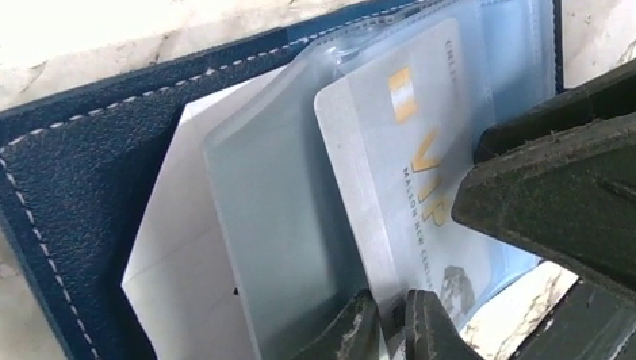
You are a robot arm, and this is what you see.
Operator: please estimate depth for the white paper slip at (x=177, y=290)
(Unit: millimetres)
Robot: Close to 123 mm.
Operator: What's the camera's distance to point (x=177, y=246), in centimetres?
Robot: Somewhere near 12.2 cm.
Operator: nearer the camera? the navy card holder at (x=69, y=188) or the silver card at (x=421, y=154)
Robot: It looks like the navy card holder is nearer.
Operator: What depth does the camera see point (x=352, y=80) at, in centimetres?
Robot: Roughly 13.1 cm from the viewpoint.
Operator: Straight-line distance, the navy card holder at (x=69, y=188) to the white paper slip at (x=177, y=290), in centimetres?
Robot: Somewhere around 3.0 cm.
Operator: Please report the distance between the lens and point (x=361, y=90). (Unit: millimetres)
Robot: Point (x=361, y=90) sits about 132 mm away.
